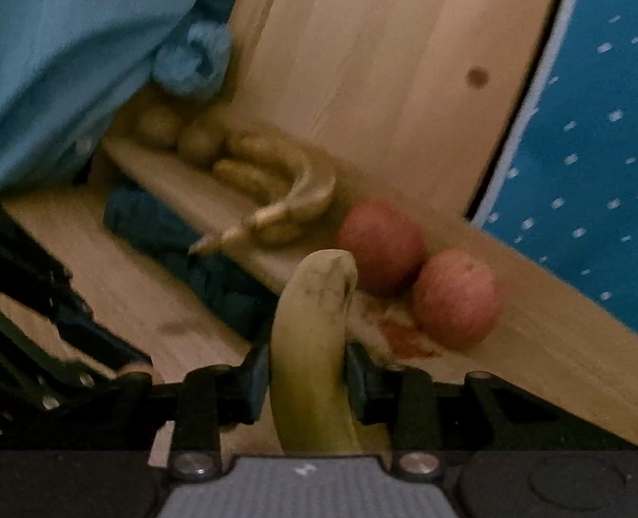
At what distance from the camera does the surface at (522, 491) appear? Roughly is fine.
0.04m.

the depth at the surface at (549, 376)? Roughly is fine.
0.25m.

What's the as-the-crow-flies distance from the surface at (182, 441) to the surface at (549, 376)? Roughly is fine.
0.28m.

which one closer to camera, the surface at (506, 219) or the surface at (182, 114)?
The surface at (506, 219).

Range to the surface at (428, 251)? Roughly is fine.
0.28m.

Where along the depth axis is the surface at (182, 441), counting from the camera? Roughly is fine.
0.06m.

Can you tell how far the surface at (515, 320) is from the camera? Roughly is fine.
0.27m.

